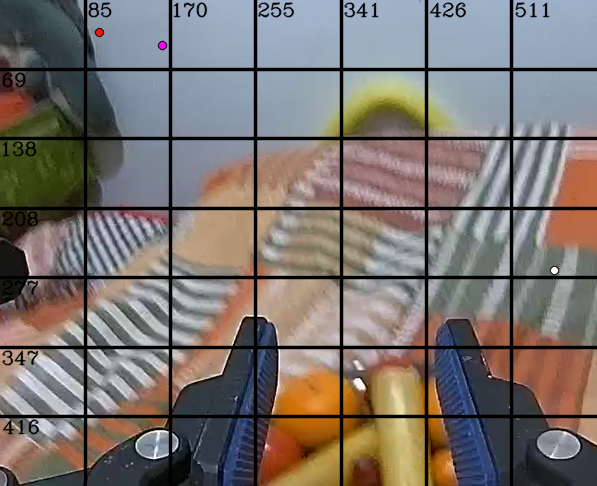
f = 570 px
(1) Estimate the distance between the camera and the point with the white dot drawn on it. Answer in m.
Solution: 0.52 m
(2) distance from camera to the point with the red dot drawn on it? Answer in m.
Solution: 1.61 m
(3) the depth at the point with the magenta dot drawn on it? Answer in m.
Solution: 1.56 m
